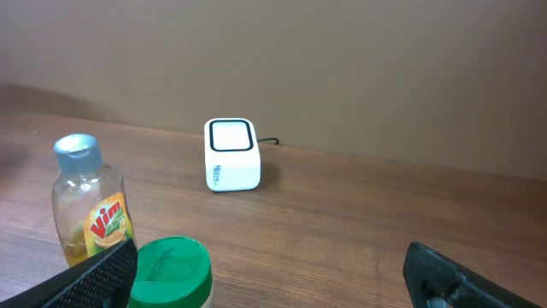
Is the white scanner still farther away than 42 centimetres along the line the tool tip is pointing?
(A) Yes
(B) No
=> B
I need to center on the white scanner. Shift left or right?
(A) right
(B) left
=> B
